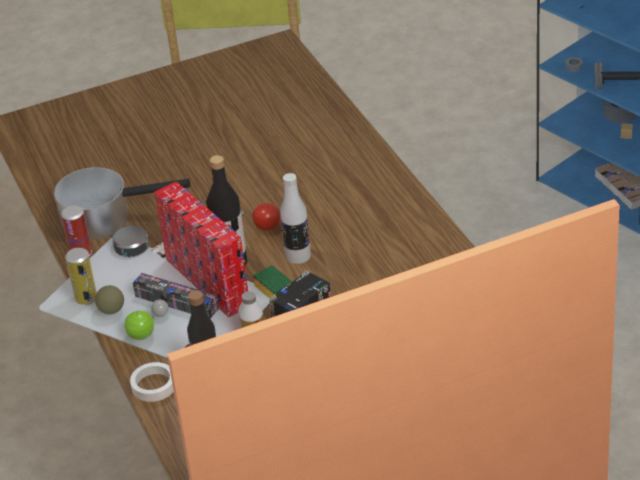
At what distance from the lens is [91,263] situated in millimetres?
4052

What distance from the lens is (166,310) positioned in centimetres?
386.4

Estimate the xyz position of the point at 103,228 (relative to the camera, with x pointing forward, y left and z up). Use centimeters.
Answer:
(411.2, 52.2, 2.8)

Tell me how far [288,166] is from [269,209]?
26.1 centimetres

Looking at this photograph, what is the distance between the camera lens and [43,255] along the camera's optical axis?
17.734ft

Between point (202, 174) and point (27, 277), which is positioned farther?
point (27, 277)

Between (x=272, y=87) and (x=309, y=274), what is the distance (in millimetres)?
894

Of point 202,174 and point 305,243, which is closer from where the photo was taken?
point 305,243

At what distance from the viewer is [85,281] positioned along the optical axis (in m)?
3.889

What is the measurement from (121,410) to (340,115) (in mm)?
1082

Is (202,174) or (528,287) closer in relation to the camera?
(528,287)

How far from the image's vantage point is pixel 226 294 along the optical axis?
12.532ft

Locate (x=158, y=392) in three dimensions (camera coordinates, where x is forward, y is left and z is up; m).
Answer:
(3.659, 0.347, -0.327)

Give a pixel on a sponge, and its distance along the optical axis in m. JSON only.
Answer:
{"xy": [270, 281], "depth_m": 3.896}

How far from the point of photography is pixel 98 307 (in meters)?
3.874

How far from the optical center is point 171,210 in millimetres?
3873

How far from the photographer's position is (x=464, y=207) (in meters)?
5.432

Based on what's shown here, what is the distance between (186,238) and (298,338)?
83.8cm
